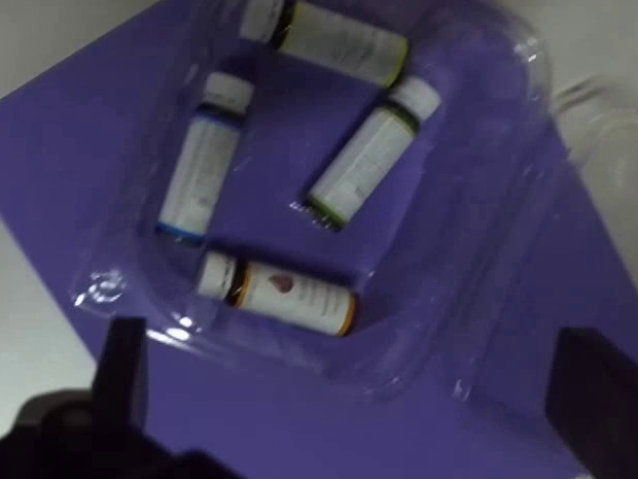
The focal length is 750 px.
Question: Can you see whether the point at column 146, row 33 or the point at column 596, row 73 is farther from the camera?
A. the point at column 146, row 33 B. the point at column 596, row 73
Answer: B. the point at column 596, row 73

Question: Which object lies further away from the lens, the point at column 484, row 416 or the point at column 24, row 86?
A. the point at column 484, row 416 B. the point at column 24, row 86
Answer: A. the point at column 484, row 416

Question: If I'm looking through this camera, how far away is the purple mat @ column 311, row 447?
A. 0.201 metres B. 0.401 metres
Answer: B. 0.401 metres

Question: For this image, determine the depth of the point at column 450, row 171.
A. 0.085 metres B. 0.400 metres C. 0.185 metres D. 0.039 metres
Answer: B. 0.400 metres

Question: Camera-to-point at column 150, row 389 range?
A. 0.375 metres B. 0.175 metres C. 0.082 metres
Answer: A. 0.375 metres

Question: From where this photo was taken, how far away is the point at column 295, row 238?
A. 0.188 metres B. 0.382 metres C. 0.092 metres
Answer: B. 0.382 metres

